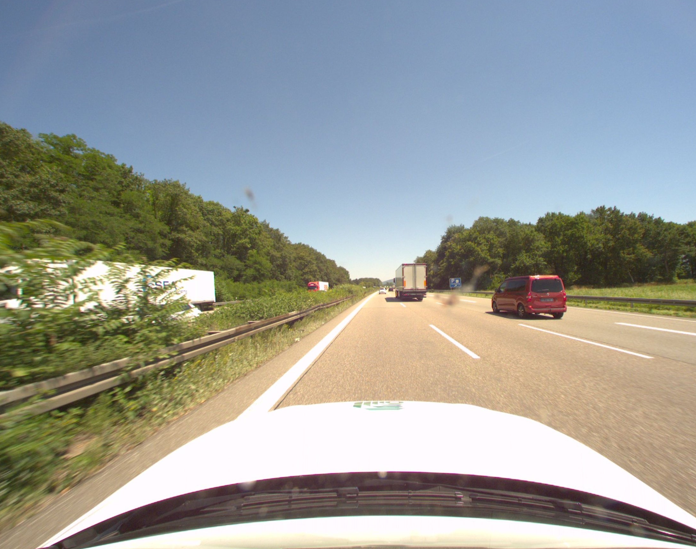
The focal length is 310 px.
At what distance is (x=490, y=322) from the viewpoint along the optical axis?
40.9 feet

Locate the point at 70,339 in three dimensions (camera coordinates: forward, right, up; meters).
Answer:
(3.43, -2.83, -0.67)

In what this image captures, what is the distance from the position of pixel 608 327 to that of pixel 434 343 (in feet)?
23.0

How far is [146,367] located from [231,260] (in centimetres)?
6889

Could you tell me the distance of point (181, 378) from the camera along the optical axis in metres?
4.39

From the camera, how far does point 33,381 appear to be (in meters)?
2.90

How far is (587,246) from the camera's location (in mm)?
72992

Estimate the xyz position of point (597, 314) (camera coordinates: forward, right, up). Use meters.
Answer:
(14.52, 12.66, -2.00)

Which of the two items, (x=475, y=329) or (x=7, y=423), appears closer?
(x=7, y=423)

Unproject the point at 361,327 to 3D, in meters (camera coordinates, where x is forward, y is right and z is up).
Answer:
(11.77, 0.56, -2.02)

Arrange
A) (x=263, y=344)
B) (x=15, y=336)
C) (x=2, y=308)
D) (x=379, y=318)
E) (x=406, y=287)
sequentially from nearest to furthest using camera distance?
(x=2, y=308) → (x=15, y=336) → (x=263, y=344) → (x=379, y=318) → (x=406, y=287)

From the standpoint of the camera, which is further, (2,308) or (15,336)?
(15,336)

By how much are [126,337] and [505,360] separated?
250 inches

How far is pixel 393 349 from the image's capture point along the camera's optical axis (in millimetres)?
7538

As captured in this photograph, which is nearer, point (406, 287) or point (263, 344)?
point (263, 344)

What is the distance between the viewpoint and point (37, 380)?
9.98 feet

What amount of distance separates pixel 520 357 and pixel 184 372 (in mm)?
6255

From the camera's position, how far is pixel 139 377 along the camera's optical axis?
408 cm

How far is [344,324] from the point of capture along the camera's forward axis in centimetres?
1339

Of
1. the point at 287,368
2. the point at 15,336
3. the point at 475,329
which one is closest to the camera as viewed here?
the point at 15,336

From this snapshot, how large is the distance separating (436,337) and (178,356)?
6613 millimetres

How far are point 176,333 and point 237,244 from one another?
76.5m

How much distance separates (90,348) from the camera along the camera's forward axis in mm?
3919
